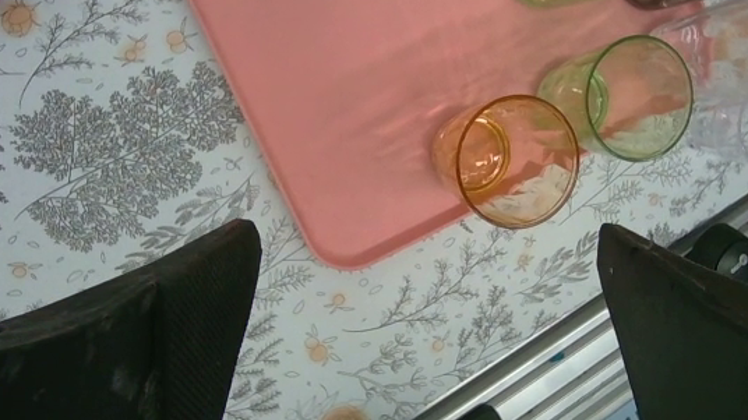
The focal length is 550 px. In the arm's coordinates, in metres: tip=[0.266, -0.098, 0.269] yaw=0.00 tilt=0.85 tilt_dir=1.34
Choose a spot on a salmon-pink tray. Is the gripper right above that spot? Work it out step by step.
Salmon-pink tray: pixel (360, 16)
Where the gripper would land: (339, 174)
Gap right in the picture ≈ 0.015 m
Gap up in the picture ≈ 0.115 m
Picture right, in the arm's axes = (cos(yaw), sin(yaw)) = (cos(0.00), sin(0.00)) = (1.000, 0.000)
Picture up, in the arm's axes = (-sin(yaw), cos(yaw)) = (0.000, 1.000)
Move = gap right * picture right + gap up * picture up = 0.015 * (1.000, 0.000) + 0.115 * (0.000, 1.000) = (0.015, 0.115) m
Goal = tip + move = (0.266, -0.098) + (0.015, 0.115) = (0.281, 0.017) m
Length of the move = sqrt(0.015^2 + 0.115^2) = 0.116 m
Lined up (within 0.02 m)? 0.116 >= 0.02, so no
